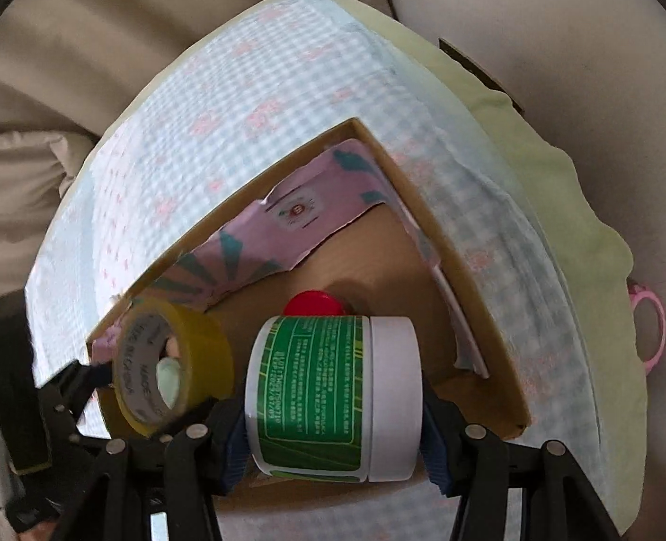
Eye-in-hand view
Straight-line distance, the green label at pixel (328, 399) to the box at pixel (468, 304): 6.5 cm.
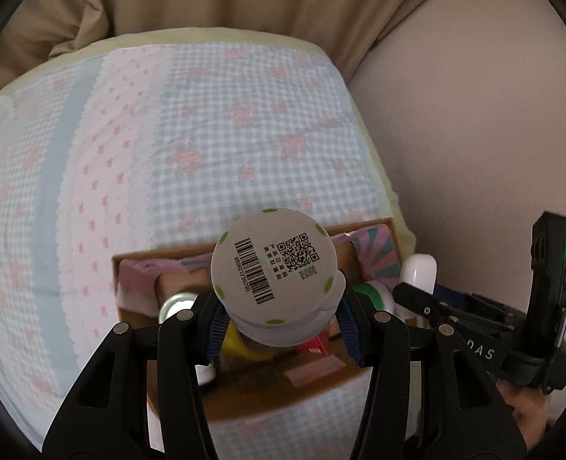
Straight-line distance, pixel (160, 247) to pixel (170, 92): 28.5 cm.
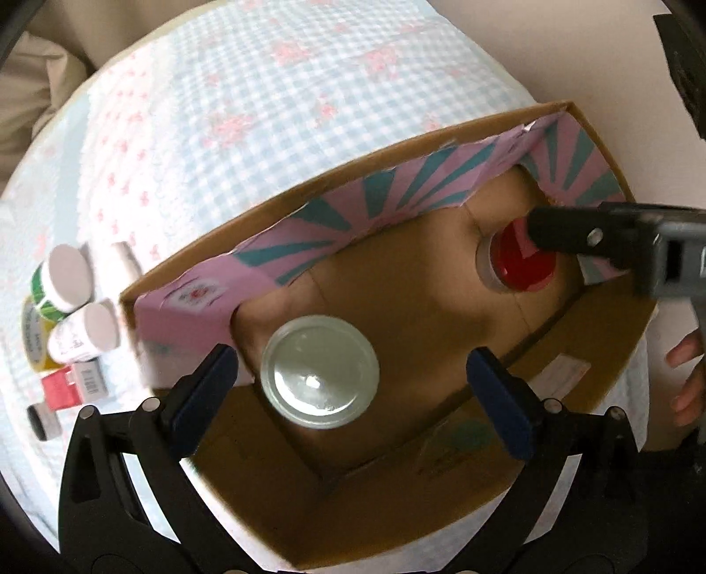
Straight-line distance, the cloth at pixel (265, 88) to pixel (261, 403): 28.3 cm.
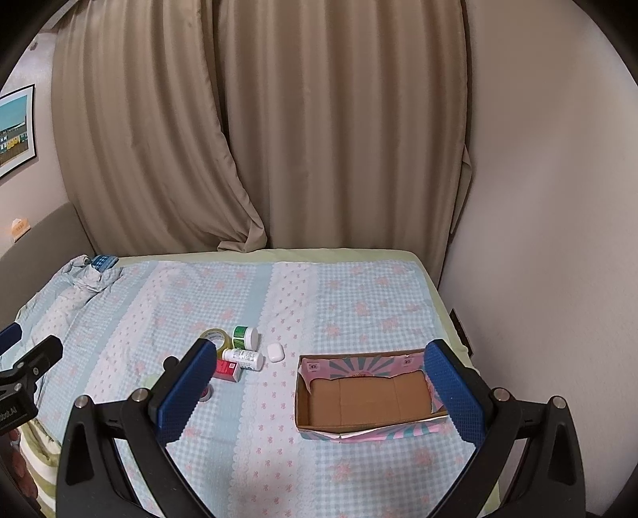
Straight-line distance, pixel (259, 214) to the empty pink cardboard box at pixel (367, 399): 78.6 cm.
